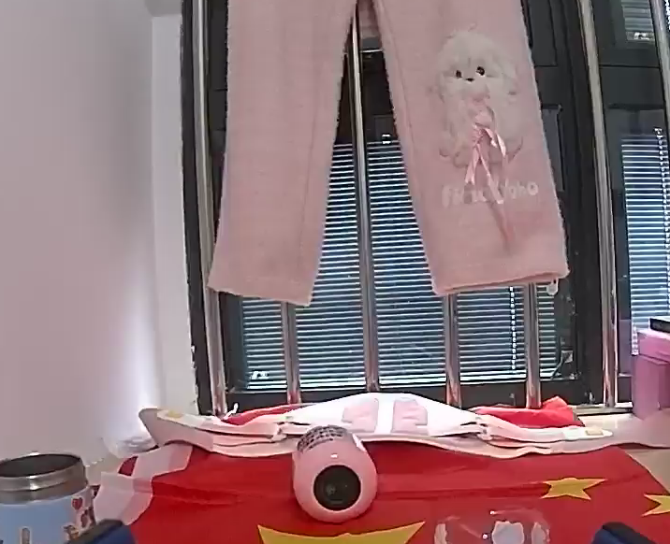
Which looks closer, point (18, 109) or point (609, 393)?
point (18, 109)

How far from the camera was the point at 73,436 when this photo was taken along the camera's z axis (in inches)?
35.76

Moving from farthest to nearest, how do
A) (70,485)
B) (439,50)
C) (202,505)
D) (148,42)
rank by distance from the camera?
(148,42), (439,50), (202,505), (70,485)

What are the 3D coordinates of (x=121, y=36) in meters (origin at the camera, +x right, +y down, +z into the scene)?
(-0.372, -0.418, 1.133)

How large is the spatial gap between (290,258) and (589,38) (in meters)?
0.611

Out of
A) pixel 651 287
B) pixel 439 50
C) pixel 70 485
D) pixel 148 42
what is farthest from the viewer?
pixel 148 42

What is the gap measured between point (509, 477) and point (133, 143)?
840 mm

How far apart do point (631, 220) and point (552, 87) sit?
0.268 meters

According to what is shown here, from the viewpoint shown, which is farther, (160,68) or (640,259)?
(160,68)

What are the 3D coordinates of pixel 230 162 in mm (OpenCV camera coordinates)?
(-164, -175, 1083)

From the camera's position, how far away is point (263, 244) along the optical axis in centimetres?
104.0

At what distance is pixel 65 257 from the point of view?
36.64 inches

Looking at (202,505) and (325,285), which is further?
(325,285)

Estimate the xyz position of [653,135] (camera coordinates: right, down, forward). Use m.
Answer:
(0.557, -0.257, 1.130)

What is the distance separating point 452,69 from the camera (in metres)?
1.010

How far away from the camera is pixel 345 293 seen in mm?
1172

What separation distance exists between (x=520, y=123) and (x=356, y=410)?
0.492 m

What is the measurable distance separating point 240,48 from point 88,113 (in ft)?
0.844

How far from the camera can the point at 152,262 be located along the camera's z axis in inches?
49.08

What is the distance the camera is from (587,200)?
3.645ft

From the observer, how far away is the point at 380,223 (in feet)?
3.775

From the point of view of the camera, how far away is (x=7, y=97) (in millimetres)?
792

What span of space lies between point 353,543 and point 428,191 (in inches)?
23.14
